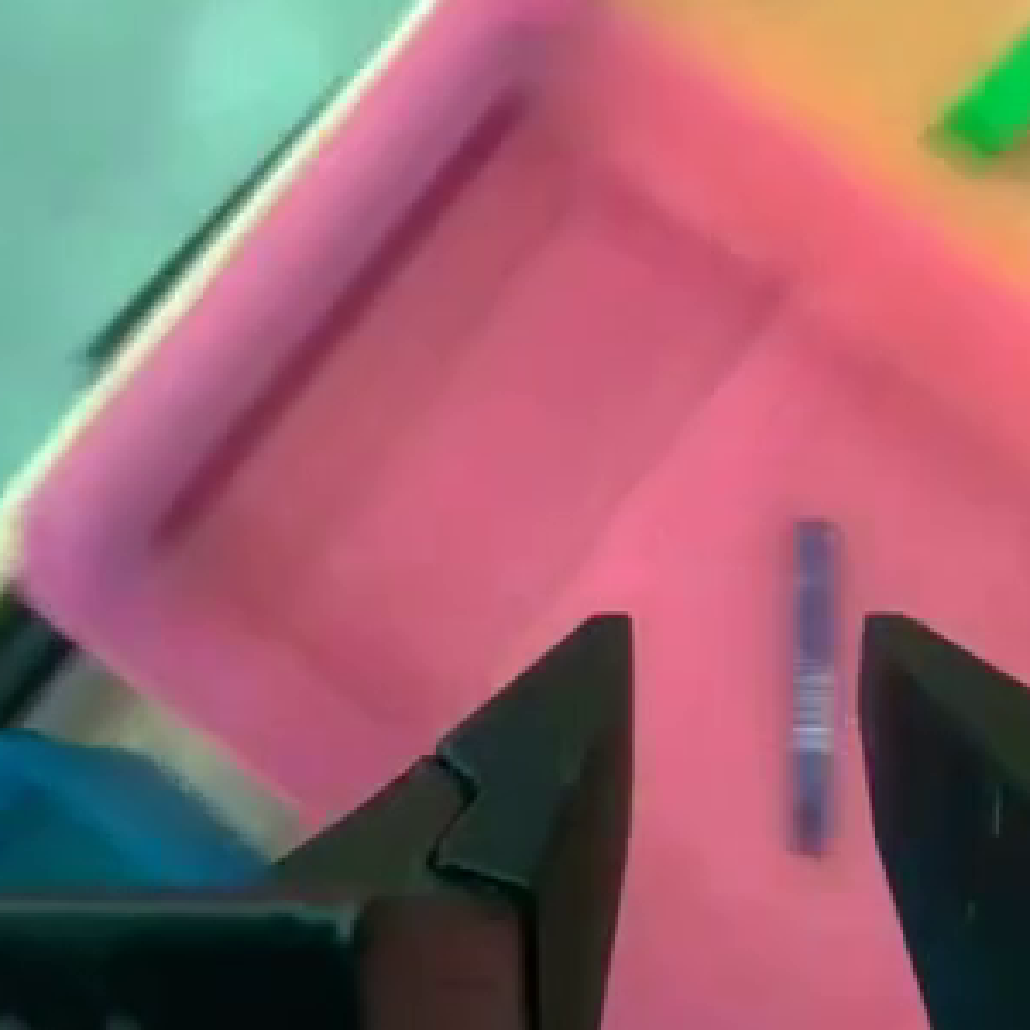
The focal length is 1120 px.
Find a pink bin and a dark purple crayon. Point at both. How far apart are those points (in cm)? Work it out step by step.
Pink bin: at (245, 434), depth ≈ 30.5 cm
Dark purple crayon: at (811, 722), depth ≈ 29.8 cm
Gap in the image plane ≈ 17.3 cm
Depth gap = 30.5 − 29.8 = 0.7 cm
Straight-line distance = √(gap in the image plane² + depth gap²) = √(17.3² + 0.7²) = 17.3 cm
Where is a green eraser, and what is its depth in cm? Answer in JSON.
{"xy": [1017, 90], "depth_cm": 31.1}
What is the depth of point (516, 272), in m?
0.314
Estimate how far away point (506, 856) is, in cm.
6.2
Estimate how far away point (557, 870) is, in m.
0.064
